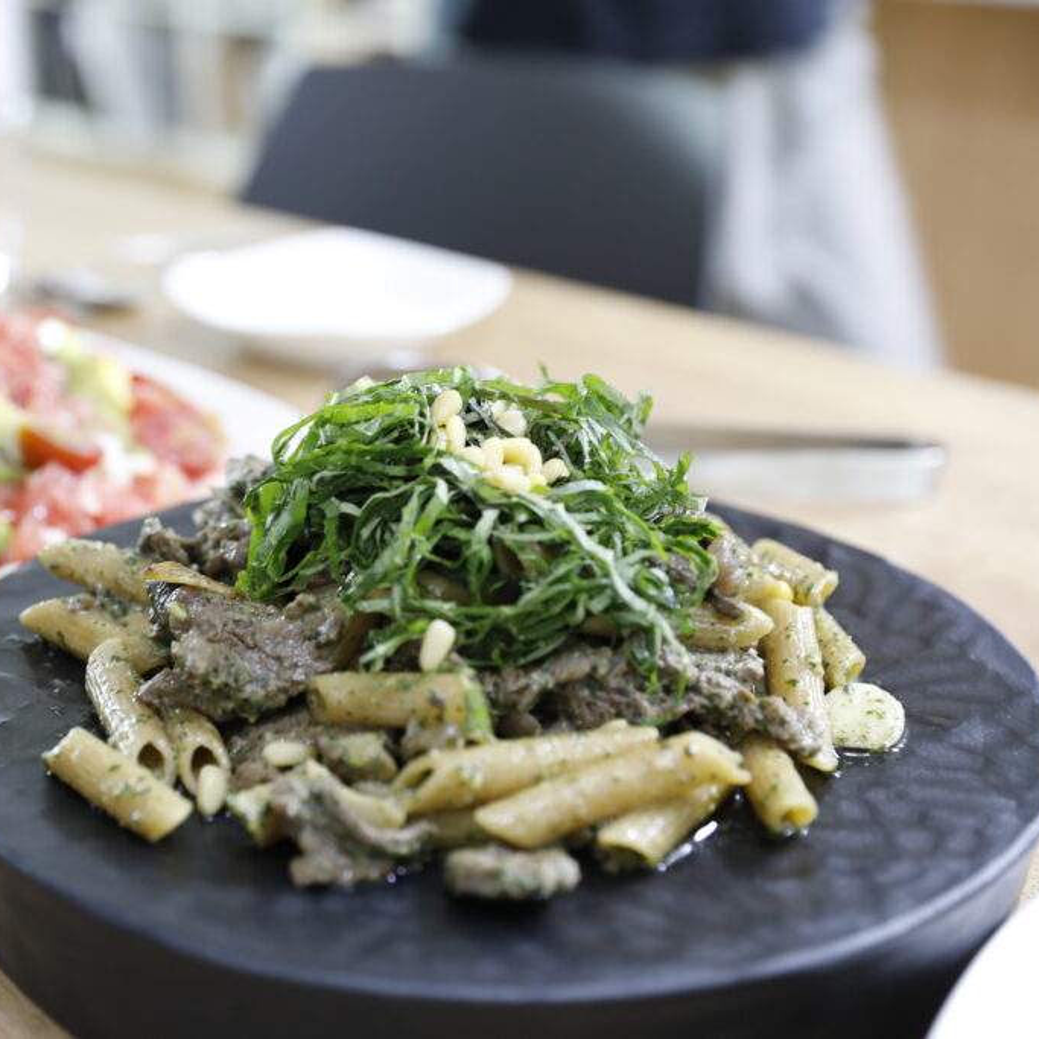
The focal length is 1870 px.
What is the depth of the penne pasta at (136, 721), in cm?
46.8
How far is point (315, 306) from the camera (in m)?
0.973
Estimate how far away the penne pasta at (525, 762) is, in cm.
43.0
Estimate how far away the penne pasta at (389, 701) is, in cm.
44.3
